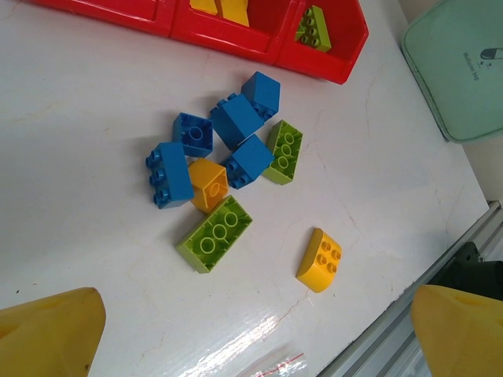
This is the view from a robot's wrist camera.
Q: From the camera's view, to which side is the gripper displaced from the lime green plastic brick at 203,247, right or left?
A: right
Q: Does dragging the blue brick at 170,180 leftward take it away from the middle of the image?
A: yes
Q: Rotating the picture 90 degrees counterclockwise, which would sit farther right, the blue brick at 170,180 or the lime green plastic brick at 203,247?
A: the lime green plastic brick
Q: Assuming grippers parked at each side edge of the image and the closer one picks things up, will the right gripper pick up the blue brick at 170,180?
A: no
